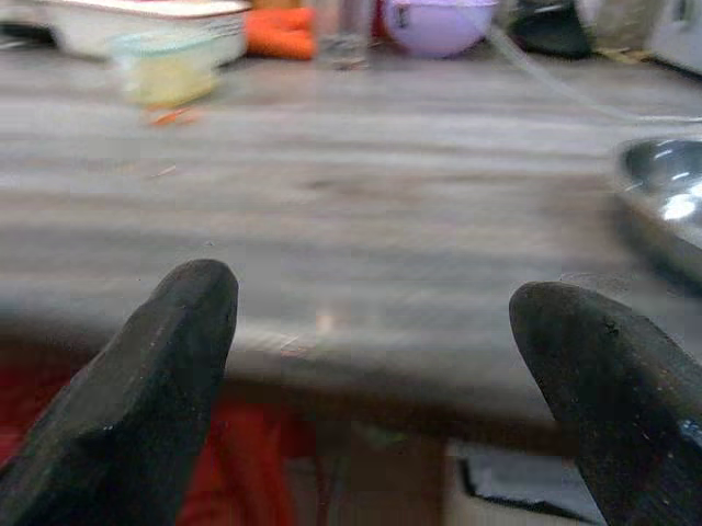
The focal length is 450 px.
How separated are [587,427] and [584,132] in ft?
1.047

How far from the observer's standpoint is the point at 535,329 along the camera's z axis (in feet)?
0.310

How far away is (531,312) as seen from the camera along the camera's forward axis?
9.7 cm

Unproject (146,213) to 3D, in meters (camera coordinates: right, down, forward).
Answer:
(-0.101, -0.024, 0.213)

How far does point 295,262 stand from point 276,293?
0.067 ft

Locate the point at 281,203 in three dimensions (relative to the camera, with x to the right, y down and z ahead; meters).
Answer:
(-0.038, -0.031, 0.226)

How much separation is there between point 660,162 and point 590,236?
60 millimetres

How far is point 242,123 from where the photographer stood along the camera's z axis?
321mm

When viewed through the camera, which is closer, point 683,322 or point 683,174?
point 683,322

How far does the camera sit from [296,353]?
150 millimetres

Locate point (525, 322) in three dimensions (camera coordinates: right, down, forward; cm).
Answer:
(3.8, 1.3, 9.9)

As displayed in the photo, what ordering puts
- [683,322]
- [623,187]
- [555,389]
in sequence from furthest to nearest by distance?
[623,187]
[683,322]
[555,389]

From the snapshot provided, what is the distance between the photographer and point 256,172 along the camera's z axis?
0.253m

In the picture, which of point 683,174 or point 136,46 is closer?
point 683,174

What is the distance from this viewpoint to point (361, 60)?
485mm

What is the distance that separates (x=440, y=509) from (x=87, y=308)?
2.736 ft

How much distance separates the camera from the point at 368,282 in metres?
0.177

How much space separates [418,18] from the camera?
0.516m

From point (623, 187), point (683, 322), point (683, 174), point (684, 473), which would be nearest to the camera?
point (684, 473)

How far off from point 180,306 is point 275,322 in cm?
8.2

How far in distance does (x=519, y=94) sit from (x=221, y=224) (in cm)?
33.2

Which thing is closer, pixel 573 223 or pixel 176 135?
pixel 573 223

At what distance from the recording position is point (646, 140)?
227 millimetres
